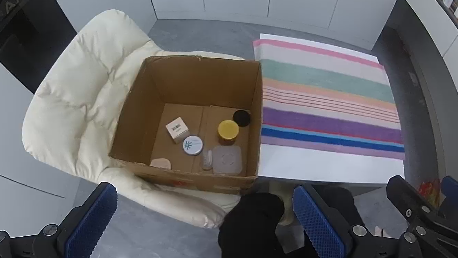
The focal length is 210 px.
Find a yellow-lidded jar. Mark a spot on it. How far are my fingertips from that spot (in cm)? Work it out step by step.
Where the fingertips would meet: at (204, 180), depth ≈ 13.1 cm
Yellow-lidded jar: at (228, 130), depth ≈ 56.6 cm
Ahead = object depth − fingertip depth = 56.6 − 13.1 = 43.5 cm
Right of the fingertips ≈ 6.4 cm
Down from the fingertips ≈ -2.2 cm
Distance = √(ahead² + right² + down²) = √(43.5² + 6.4² + (-2.2)²) = 44.0 cm
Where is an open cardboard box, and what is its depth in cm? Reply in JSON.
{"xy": [136, 111], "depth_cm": 51.6}
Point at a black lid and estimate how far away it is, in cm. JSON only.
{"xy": [242, 119], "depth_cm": 64.4}
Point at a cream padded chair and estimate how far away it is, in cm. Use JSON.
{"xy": [74, 99], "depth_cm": 50.6}
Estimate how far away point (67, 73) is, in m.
0.483
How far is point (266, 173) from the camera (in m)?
0.532
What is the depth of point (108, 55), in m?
0.580
